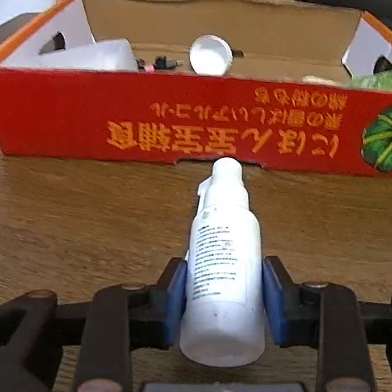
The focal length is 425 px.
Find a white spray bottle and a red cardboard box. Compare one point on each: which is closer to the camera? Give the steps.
White spray bottle: at (224, 254), depth ≈ 14.1 cm
Red cardboard box: at (217, 129), depth ≈ 27.3 cm
Comparison: 14.1 < 27.3
Closer: white spray bottle
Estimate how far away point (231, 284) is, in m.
0.131
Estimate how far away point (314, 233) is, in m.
0.249
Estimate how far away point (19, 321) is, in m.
0.084
